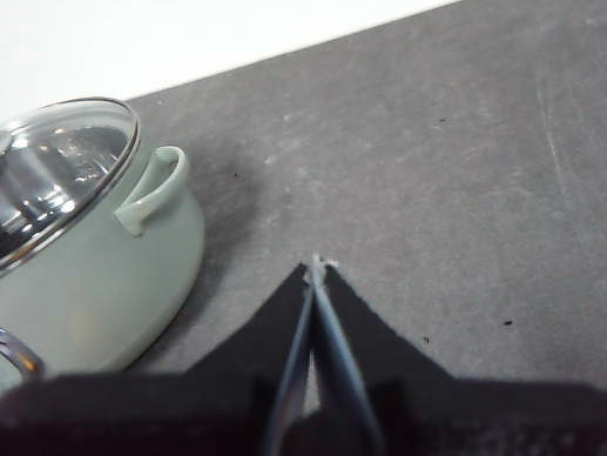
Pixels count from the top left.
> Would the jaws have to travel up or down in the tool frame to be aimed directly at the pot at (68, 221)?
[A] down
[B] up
A
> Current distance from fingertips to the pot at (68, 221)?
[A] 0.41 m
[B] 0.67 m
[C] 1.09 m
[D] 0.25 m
D
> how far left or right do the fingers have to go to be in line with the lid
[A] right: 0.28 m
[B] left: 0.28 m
B
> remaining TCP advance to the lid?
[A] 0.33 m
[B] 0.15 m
A
